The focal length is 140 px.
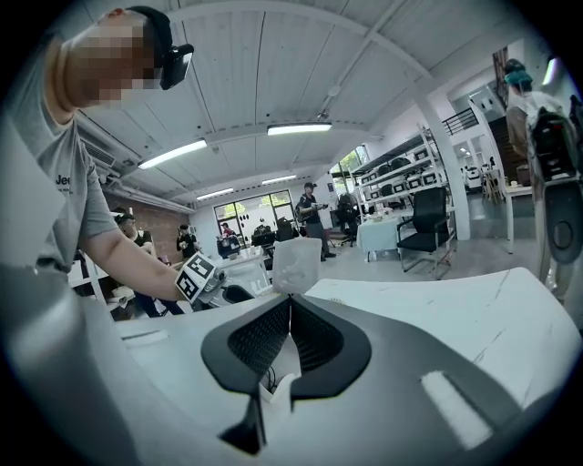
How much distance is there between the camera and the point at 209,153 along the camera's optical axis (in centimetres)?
249.1

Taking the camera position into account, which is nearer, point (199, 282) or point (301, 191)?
point (199, 282)

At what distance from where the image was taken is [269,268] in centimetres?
214.6

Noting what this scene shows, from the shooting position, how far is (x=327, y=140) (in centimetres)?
331.9

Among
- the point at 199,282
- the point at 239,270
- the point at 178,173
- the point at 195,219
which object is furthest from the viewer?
the point at 195,219

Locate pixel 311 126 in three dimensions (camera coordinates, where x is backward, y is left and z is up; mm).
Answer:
(-2094, -320, 1765)

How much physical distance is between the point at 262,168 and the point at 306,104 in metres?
2.457

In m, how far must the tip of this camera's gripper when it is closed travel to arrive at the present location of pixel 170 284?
0.322

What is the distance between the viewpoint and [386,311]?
0.263m

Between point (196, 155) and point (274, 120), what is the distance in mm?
1777

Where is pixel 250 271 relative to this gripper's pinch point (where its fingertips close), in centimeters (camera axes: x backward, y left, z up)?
(-143.8, 49.9, -47.3)

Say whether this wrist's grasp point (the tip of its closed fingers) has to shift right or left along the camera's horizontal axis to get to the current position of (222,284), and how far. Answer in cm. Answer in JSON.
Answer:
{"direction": "left", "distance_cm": 16.2}

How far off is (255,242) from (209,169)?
7.605ft

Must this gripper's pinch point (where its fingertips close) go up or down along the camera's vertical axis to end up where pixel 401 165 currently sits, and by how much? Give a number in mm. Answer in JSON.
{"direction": "up", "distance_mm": 1215}

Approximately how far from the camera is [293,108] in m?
1.973

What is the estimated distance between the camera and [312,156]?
161.04 inches

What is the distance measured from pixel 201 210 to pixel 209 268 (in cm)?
528.6

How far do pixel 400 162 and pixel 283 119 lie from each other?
92.46 inches

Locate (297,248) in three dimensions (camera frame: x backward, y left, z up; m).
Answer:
(-0.862, -0.029, -0.131)

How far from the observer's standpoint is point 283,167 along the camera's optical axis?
417.5 cm

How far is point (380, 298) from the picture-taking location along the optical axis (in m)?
0.319

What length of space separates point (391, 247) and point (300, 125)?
8.116 ft

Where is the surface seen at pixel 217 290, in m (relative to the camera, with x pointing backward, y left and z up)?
(-0.274, 0.172, -0.145)

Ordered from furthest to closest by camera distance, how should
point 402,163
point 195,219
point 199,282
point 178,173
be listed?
point 195,219 → point 178,173 → point 402,163 → point 199,282

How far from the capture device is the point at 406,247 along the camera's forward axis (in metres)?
1.315

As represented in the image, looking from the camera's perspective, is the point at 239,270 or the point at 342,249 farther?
the point at 342,249
